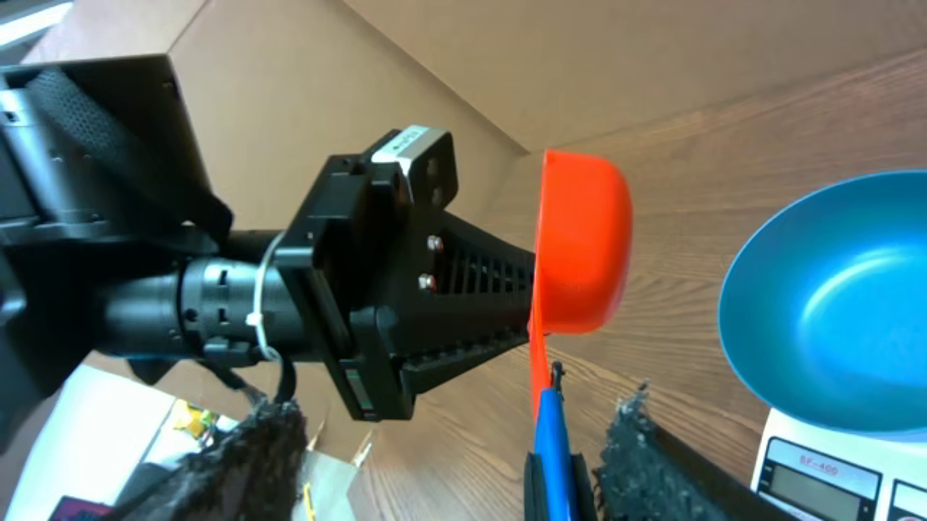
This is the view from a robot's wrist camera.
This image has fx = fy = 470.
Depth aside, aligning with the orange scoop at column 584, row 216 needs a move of 3.7 centimetres right and 2.4 centimetres up.
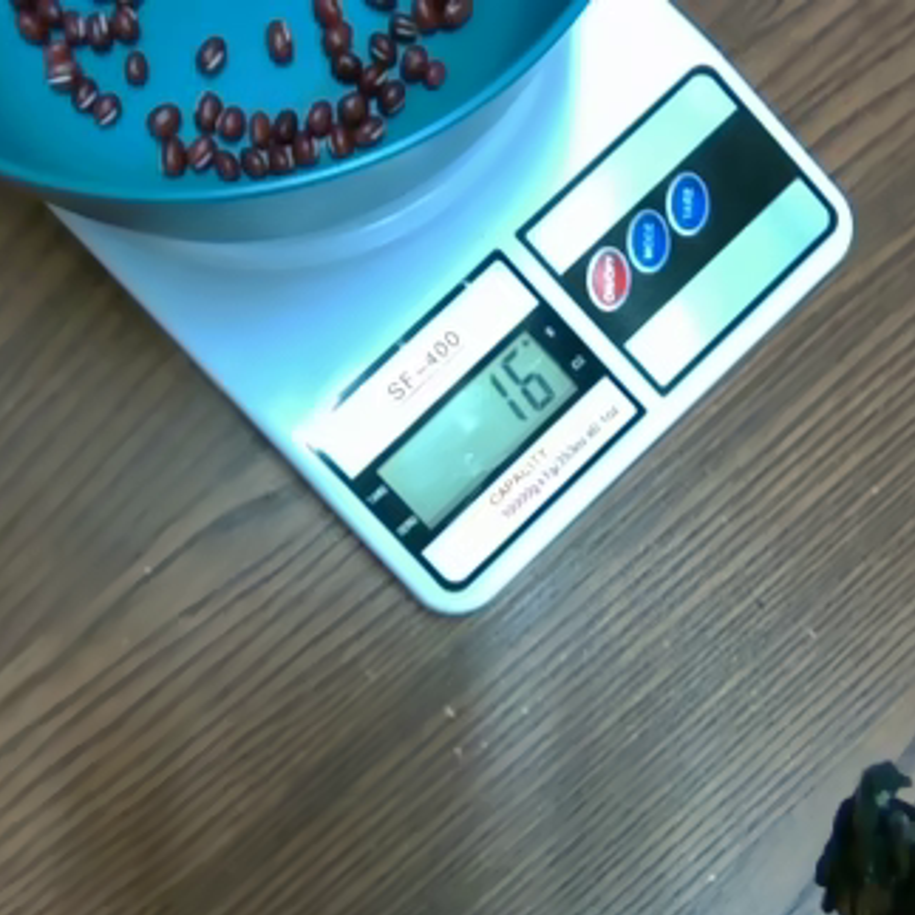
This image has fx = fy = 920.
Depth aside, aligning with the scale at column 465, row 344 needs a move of 1.4 centimetres right and 1.0 centimetres up.
